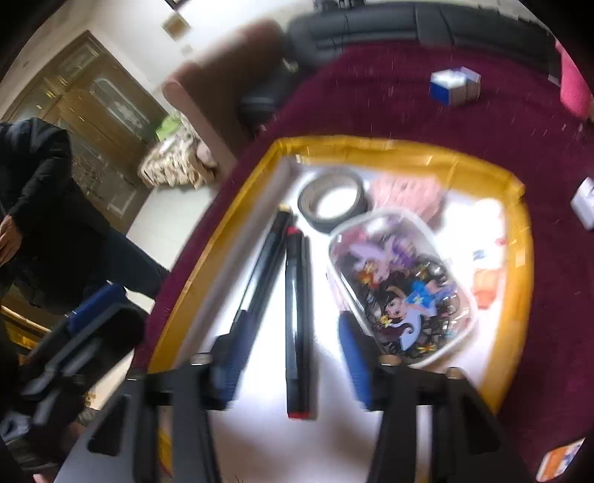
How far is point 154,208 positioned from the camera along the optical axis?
2.14m

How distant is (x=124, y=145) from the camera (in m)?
1.99

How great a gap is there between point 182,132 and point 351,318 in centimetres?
222.8

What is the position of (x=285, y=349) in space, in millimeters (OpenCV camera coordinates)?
(-5, 63, 146)

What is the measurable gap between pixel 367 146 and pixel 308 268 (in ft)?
0.37

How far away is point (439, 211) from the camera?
14.7 cm

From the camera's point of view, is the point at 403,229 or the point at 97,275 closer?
the point at 403,229

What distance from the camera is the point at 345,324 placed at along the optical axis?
4.03 inches

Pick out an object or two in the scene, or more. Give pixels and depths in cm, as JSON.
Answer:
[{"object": "pouch", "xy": [400, 290], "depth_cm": 11.1}, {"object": "red-tipped marker", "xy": [297, 320], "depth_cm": 15.2}]

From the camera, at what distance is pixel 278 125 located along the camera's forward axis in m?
0.30

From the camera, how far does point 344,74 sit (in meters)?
0.31

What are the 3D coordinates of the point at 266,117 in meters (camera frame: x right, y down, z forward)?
(-0.141, -0.739, 1.048)

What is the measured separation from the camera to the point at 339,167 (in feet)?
0.62

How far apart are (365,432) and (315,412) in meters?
0.04

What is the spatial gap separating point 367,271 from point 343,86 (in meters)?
0.33

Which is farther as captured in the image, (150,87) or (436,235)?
(150,87)

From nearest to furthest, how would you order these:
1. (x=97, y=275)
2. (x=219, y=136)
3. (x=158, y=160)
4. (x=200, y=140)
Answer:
1. (x=97, y=275)
2. (x=219, y=136)
3. (x=200, y=140)
4. (x=158, y=160)

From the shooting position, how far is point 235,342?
8.9 centimetres
